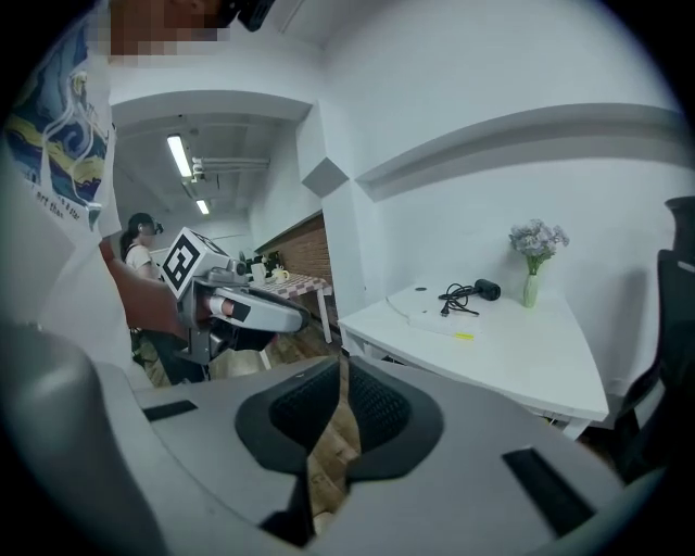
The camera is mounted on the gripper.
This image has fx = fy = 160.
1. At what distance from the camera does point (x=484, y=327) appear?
~17 in
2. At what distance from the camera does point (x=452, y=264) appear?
~31 in
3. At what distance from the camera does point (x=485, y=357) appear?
~12 in
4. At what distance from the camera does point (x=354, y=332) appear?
~23 in
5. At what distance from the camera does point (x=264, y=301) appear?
~7 in
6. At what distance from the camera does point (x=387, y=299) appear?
~32 in
